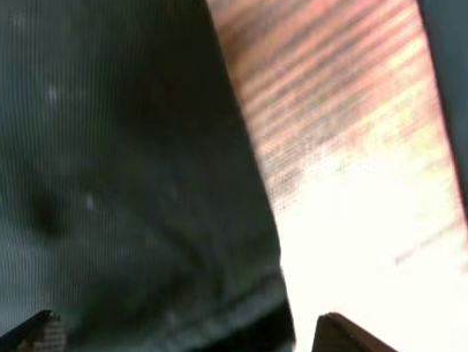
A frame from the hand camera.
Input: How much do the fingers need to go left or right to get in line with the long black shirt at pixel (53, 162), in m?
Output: left by 0.041
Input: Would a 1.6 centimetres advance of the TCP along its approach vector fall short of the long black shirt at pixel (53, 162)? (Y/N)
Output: Y
